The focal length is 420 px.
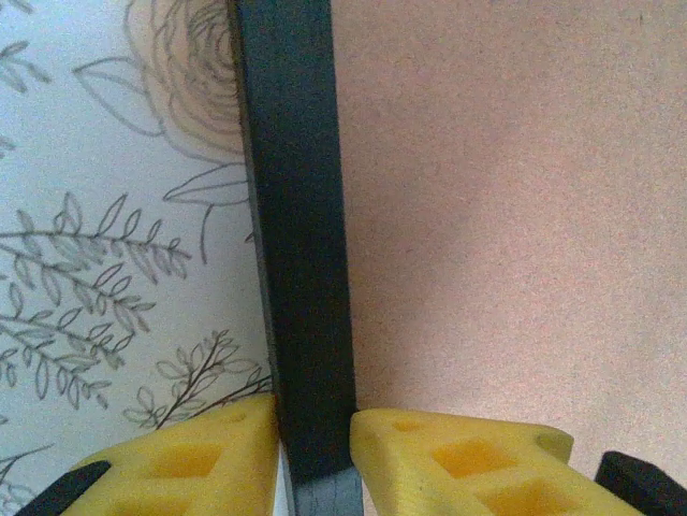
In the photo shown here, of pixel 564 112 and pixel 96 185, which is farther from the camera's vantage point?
pixel 564 112

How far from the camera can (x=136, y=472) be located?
6.2 cm

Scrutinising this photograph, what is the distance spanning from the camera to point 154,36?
0.072 m

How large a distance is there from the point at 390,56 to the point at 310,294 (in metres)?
0.051

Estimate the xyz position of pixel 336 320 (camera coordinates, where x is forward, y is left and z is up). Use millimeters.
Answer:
(84, 2, -12)

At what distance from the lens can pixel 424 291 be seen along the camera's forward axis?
0.335ft

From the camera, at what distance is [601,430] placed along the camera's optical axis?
0.446 ft

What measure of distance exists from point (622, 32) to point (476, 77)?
44mm

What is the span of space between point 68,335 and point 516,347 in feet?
0.354

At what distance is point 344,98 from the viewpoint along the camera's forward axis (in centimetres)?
8.5

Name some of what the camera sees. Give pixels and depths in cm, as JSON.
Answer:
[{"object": "plain brown backing board", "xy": [505, 215], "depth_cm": 10.5}, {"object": "pale floral table cover", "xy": [97, 269], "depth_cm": 7.8}]

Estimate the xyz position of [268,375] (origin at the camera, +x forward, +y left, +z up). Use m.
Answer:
(0.094, 0.018, -0.026)

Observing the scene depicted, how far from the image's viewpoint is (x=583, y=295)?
120mm

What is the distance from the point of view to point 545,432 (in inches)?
2.81

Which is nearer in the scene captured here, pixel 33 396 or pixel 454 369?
pixel 33 396

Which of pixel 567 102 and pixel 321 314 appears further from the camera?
pixel 567 102

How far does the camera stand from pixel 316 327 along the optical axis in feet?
0.270

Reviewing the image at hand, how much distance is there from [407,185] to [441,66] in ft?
0.087
